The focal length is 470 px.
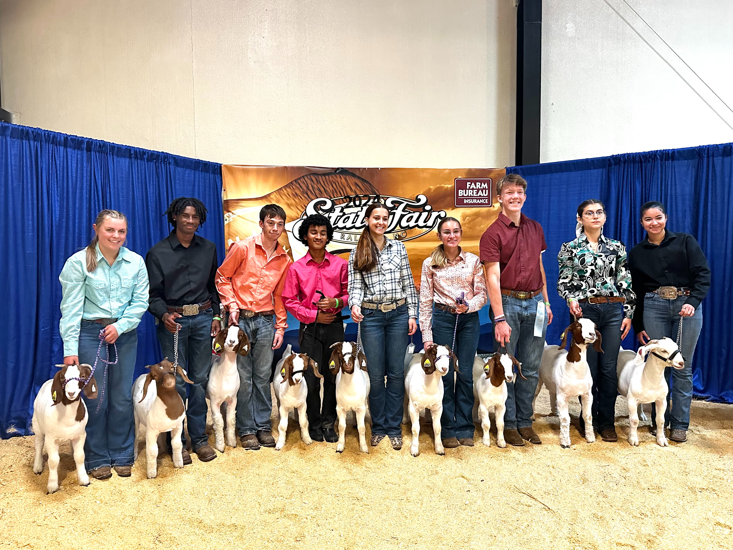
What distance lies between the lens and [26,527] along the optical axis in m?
2.71

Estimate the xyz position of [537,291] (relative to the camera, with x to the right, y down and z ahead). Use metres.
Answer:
(1.35, 0.13, 3.67)

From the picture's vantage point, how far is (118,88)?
6.06 meters

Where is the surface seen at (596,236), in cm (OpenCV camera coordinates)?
(187, -31, 377)

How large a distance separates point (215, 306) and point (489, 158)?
4569 mm

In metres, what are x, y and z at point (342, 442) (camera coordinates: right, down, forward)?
(-0.19, 1.32, 3.69)

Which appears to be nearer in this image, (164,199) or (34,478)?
(34,478)

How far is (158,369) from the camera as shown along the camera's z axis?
3158 millimetres

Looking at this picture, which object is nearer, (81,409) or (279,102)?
(81,409)

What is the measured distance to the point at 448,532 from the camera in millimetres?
2647

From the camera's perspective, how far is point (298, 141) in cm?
630

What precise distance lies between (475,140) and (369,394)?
424cm

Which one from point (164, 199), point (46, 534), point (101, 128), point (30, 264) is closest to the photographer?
point (46, 534)

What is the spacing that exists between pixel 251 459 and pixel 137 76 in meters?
5.10

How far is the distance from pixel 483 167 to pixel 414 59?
175 centimetres

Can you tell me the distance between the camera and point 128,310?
10.4 feet

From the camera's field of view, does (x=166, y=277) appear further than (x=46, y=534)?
Yes

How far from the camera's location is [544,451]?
3689mm

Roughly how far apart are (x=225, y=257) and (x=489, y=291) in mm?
2437

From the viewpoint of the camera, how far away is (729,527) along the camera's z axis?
8.77ft

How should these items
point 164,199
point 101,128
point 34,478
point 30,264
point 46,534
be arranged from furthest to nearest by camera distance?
point 101,128 → point 164,199 → point 30,264 → point 34,478 → point 46,534

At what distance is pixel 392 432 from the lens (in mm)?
3840

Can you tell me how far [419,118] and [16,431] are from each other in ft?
18.6
